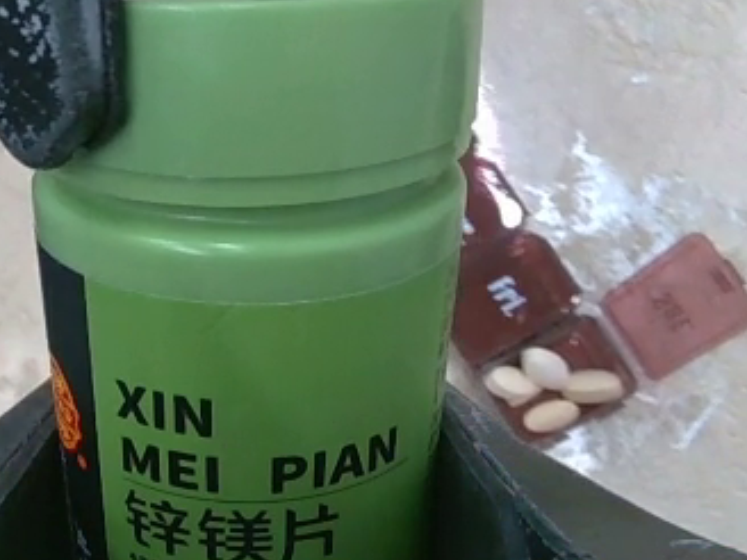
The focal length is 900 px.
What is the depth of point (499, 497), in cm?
9.1
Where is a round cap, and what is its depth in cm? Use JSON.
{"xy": [294, 71], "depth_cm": 7.5}
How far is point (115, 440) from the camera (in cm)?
9.6
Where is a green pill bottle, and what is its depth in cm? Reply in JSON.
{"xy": [249, 260], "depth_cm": 8.2}
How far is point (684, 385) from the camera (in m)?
0.268
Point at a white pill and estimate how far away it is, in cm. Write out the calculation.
Position in the image: (552, 415)
Endpoints: (525, 424), (580, 408)
Size in pixels = sqrt((580 - 525)**2 + (424 - 408)**2) = 57 px
Real size ~ 1.6 cm
Distance from the camera = focal length * real size / size in pixels = 900 * 1.6 / 57 = 25.3 cm
